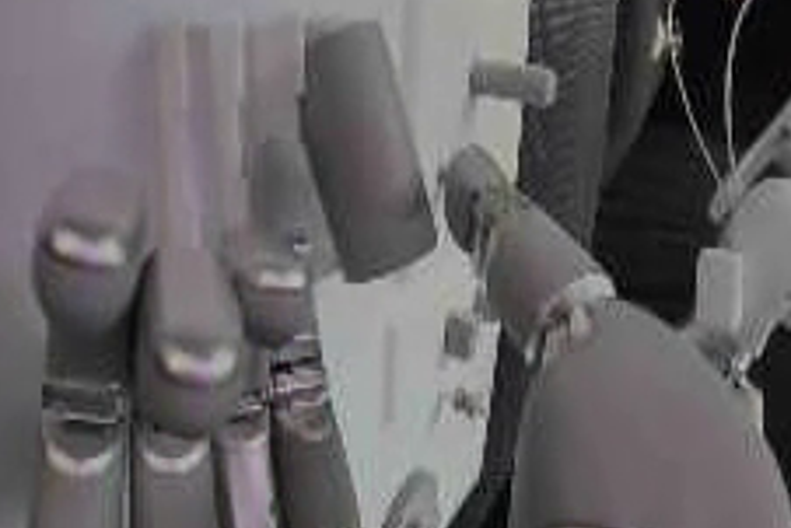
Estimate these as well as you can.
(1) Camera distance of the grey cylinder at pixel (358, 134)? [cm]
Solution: 13.3 centimetres
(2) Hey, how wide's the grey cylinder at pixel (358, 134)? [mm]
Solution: 30 millimetres
